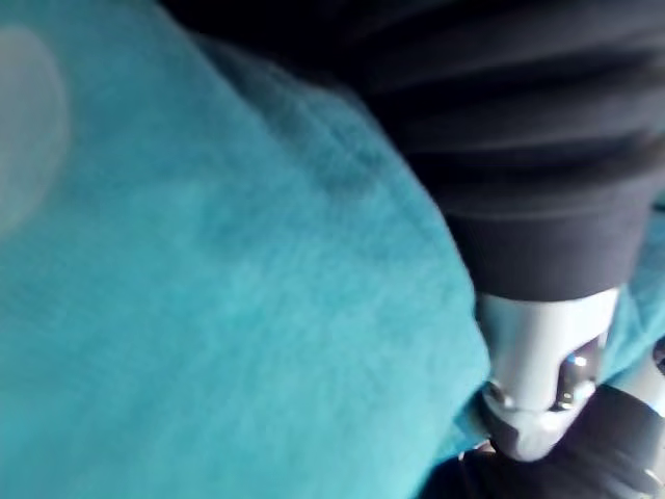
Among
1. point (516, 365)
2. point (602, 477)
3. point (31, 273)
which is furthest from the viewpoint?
point (602, 477)

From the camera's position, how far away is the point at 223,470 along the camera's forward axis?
0.052 metres

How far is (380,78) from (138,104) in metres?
0.045

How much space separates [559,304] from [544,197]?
0.98 inches

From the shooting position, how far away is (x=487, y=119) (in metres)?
0.059

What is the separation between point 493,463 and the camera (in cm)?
12.2

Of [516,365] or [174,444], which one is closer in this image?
[174,444]

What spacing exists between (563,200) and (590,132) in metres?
0.012

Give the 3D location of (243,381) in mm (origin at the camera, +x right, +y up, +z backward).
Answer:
(-17, -21, -55)

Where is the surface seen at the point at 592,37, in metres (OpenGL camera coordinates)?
(0.041, 0.036, -0.050)

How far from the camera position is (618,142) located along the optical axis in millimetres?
57

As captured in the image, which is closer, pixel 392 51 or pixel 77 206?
pixel 77 206

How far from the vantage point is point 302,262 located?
0.200ft

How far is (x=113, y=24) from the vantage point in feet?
0.110

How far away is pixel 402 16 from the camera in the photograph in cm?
5.8

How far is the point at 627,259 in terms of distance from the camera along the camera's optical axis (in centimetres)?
7.3

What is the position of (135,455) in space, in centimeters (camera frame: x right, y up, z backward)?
(-2.3, -2.2, -3.5)

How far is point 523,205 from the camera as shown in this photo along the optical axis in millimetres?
64

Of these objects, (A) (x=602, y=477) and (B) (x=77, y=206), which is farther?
(A) (x=602, y=477)

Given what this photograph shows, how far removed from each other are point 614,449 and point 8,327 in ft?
0.592

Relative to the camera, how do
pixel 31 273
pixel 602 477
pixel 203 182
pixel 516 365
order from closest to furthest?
pixel 31 273
pixel 203 182
pixel 516 365
pixel 602 477
